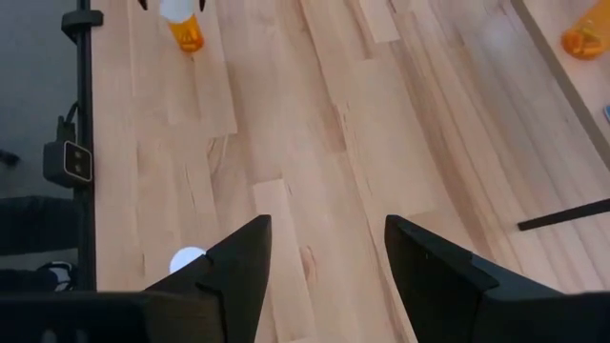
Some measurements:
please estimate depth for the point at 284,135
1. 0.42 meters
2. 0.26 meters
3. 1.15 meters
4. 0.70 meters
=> 1. 0.42 meters
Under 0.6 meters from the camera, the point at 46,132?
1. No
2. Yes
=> 1. No
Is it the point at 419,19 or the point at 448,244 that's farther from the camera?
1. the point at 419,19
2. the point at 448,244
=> 1. the point at 419,19
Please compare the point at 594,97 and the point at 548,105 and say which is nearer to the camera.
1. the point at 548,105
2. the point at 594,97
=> 2. the point at 594,97
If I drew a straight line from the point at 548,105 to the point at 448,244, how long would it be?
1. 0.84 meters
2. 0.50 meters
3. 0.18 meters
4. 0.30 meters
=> 2. 0.50 meters
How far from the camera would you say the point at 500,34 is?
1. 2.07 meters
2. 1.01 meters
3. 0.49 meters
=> 3. 0.49 meters
